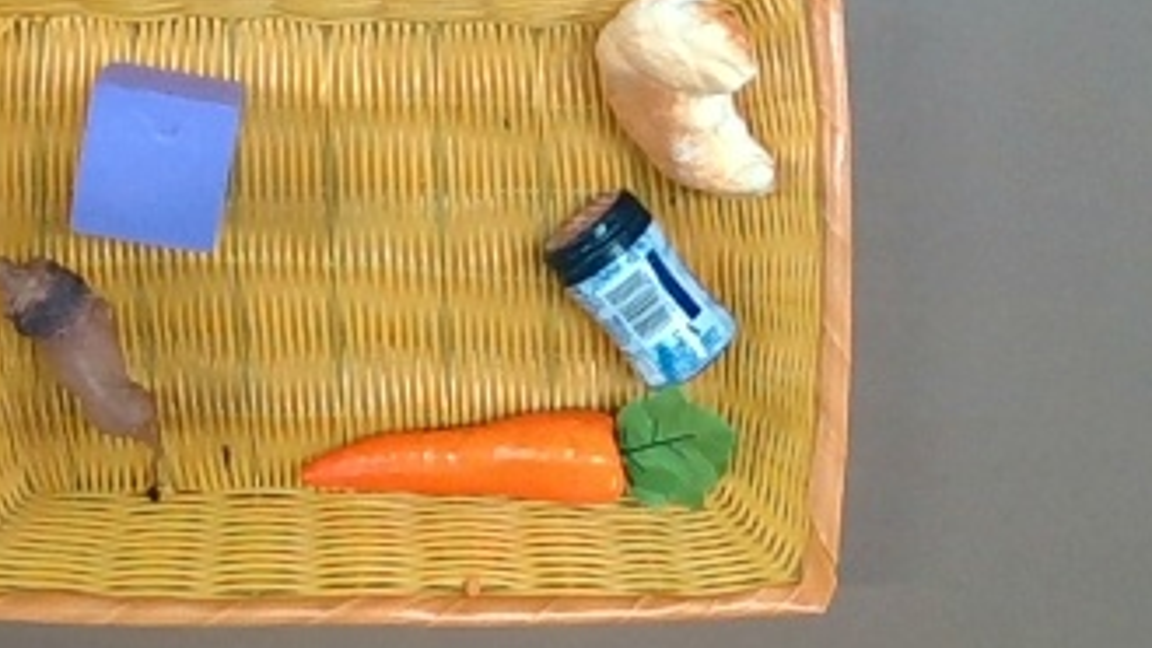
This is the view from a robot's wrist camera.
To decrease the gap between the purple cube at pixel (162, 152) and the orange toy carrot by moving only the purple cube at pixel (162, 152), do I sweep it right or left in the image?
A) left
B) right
B)
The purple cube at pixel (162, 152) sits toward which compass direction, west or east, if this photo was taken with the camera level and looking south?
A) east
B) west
A)
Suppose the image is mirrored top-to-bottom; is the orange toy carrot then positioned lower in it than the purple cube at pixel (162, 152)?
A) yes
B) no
B)
